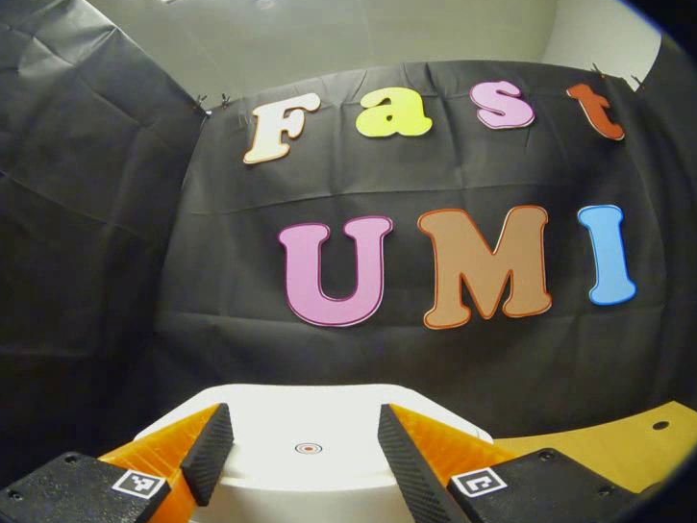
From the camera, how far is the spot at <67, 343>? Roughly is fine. In camera coordinates, the spot at <67, 343> has a depth of 18in.
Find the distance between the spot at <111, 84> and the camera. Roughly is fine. The camera is separated from the spot at <111, 84> by 20in.
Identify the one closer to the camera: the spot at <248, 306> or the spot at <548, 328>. Between the spot at <248, 306> and the spot at <548, 328>, the one more in the foreground is the spot at <548, 328>.
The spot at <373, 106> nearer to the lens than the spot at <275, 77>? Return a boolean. true
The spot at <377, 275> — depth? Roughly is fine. The distance from the camera to the spot at <377, 275> is 28in.
